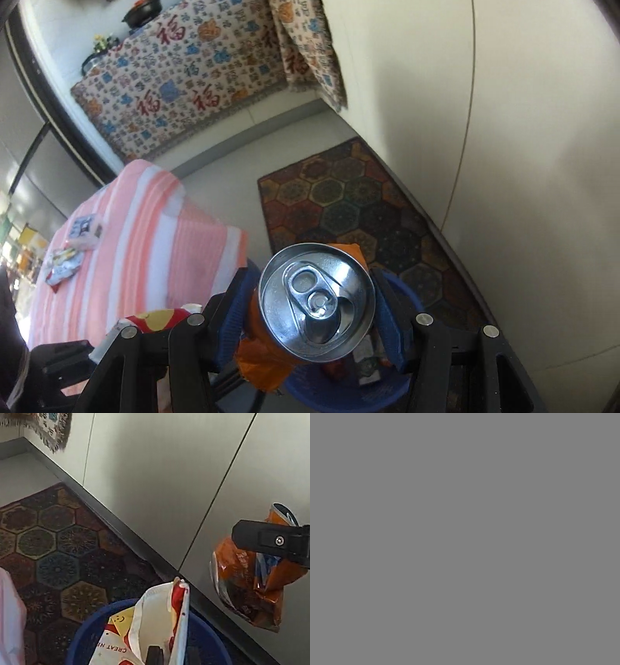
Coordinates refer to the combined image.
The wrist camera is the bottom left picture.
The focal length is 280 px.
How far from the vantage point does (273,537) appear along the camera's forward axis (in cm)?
14.7

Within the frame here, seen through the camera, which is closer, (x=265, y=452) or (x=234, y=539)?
(x=234, y=539)

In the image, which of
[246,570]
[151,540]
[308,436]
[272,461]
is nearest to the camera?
[246,570]

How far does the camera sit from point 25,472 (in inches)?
39.49

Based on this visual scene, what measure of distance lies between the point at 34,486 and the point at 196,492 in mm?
664

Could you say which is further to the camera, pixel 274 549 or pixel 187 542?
pixel 187 542

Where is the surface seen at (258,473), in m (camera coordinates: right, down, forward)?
(0.178, -0.120, 0.459)

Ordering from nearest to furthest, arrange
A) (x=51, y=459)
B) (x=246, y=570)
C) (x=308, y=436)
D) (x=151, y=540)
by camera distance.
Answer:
(x=246, y=570), (x=308, y=436), (x=151, y=540), (x=51, y=459)

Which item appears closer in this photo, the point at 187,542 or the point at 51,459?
the point at 187,542

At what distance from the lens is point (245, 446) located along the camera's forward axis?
1.489 ft

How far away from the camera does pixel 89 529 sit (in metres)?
0.871

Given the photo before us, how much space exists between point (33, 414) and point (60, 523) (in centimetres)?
39.9

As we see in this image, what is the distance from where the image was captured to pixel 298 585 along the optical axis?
481 mm

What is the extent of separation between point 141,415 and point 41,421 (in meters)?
0.422

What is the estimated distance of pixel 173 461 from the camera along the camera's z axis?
22.78 inches

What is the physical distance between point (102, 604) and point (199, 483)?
380 millimetres

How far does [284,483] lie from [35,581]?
0.627 m

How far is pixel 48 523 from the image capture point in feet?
2.770

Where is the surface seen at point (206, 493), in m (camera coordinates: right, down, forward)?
(0.102, -0.094, 0.554)

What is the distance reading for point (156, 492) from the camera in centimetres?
65.0

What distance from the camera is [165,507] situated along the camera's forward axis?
64.7 cm

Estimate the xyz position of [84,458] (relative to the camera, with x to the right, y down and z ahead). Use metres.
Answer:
(-0.209, -0.244, 0.790)

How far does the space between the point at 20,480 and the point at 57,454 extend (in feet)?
0.675
